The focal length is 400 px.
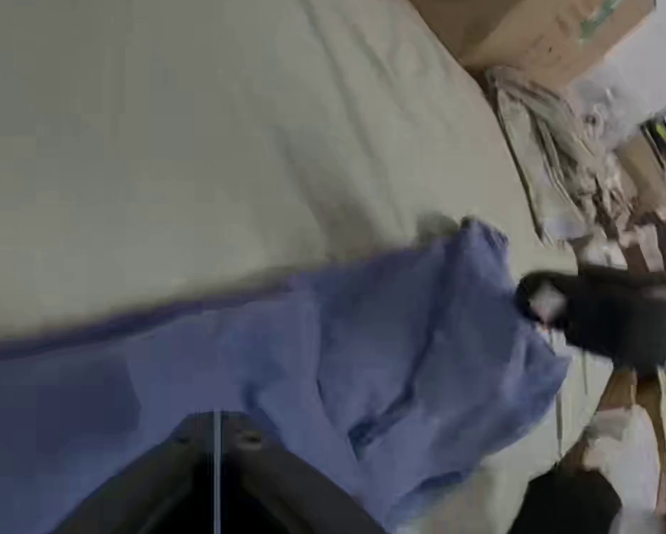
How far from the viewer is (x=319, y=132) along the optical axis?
0.315 metres

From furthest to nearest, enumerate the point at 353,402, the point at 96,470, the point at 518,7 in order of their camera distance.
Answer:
the point at 518,7 > the point at 353,402 > the point at 96,470

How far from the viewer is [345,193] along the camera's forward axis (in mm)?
300

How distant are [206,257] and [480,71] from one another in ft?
2.400

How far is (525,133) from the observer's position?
0.620 m

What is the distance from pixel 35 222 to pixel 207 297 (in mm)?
99

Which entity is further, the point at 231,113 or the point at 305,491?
the point at 231,113

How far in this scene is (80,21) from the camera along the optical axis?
0.225 metres

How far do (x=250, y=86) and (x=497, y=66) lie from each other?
0.625 m

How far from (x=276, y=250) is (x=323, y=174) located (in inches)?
3.31

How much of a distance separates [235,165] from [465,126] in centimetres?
37.4

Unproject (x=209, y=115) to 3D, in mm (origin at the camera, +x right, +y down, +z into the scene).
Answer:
(-82, -106, 256)

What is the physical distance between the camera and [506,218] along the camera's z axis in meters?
0.461

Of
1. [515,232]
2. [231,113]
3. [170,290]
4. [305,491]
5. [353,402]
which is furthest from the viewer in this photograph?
[515,232]

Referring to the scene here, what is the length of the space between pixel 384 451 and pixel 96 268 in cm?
18.8

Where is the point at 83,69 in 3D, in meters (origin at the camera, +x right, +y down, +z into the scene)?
(-0.160, -0.136, 0.211)

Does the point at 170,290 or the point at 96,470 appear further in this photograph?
the point at 170,290

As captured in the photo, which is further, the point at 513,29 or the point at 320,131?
the point at 513,29

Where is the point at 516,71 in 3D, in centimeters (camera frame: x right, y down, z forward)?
(36.8, -35.1, 67.0)

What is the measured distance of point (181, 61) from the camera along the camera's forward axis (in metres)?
0.265

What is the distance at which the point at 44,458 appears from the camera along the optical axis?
119 mm

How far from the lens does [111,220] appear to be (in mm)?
185

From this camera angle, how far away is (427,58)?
55.7 cm
